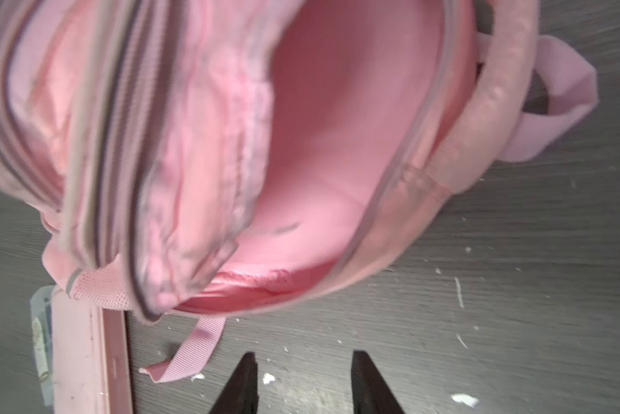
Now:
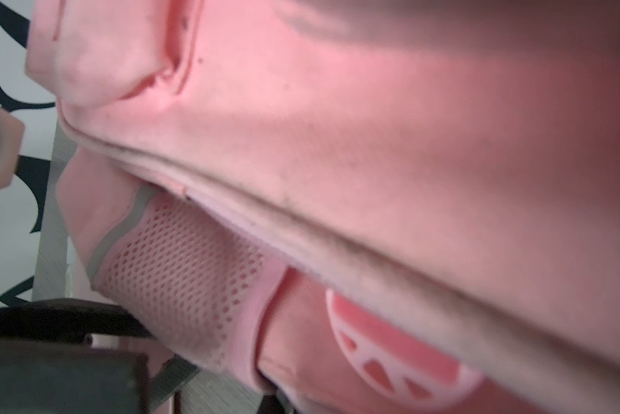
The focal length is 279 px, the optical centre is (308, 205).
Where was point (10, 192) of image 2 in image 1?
out of view
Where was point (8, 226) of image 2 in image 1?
out of view
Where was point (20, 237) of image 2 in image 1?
out of view
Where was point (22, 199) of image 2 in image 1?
out of view
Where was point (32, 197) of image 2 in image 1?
out of view
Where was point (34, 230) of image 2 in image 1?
out of view
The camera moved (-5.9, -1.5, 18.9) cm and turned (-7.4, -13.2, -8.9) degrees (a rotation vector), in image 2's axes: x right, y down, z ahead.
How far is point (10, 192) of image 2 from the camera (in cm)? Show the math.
Match in image 1: out of view, so can't triangulate
Estimated depth ≈ 42.6 cm
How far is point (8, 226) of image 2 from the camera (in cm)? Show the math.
Match in image 1: out of view, so can't triangulate
Estimated depth ≈ 43.2 cm
